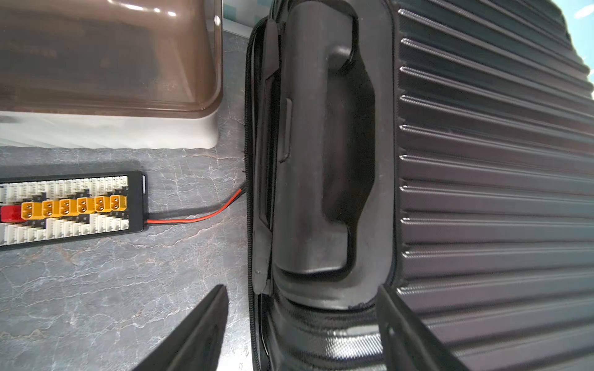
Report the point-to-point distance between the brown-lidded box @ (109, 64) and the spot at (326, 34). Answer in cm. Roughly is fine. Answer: approximately 13 centimetres
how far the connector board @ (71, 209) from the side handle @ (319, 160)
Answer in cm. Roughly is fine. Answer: approximately 26 centimetres
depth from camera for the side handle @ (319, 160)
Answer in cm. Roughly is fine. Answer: approximately 13 centimetres
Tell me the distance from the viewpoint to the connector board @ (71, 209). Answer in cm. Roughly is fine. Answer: approximately 21 centimetres
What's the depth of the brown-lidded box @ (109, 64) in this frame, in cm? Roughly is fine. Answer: approximately 12 centimetres
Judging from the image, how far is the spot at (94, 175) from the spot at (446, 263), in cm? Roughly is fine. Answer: approximately 34 centimetres
